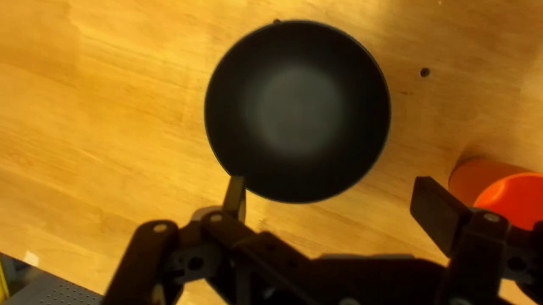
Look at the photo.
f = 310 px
The camera sees the spot at pixel (87, 149) at a depth of 41.6 centimetres.
From where the picture was taken, the spot at pixel (289, 29) is about 27.5 centimetres away.
The spot at pixel (29, 184) lies at roughly 45.1 centimetres from the camera.
From the spot at pixel (502, 51) to the spot at pixel (336, 164) it is 19.0 centimetres.
Out of the spot at pixel (130, 148) and the spot at pixel (502, 51), closest to the camera is the spot at pixel (502, 51).
From where the picture was taken, the spot at pixel (309, 239) is about 39.0 centimetres away.
The range from the camera to the spot at pixel (336, 164) is 32.6 centimetres.
